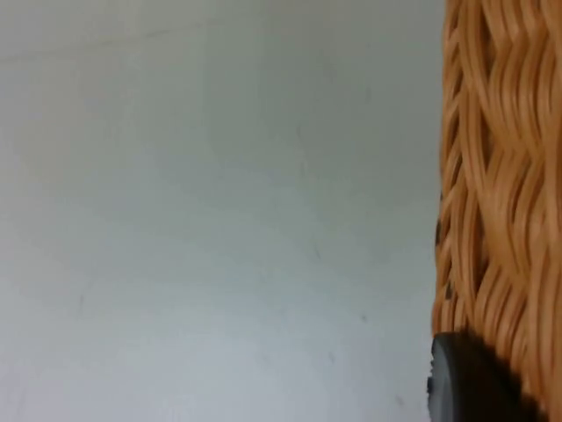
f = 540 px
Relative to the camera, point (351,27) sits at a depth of 30.2 cm.
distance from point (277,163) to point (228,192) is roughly 3.1 cm
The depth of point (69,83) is 23.8 cm.
